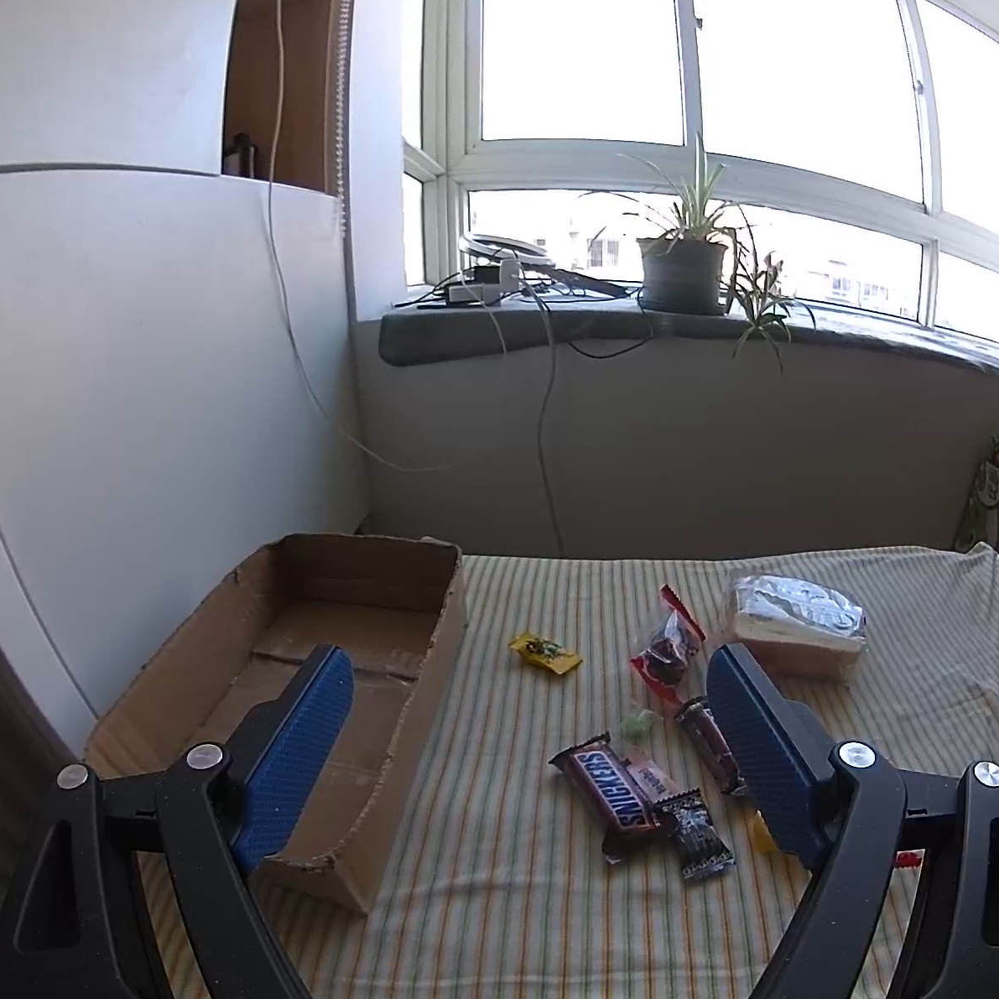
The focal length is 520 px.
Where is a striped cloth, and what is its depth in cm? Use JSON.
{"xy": [523, 901], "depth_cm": 19.4}
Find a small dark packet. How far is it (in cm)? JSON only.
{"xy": [695, 834], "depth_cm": 21.5}
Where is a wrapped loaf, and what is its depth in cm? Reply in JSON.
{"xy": [796, 624], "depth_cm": 31.7}
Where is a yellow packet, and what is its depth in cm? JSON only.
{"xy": [544, 651], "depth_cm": 35.2}
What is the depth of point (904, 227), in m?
1.17
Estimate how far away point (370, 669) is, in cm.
33.7
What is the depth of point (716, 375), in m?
0.72
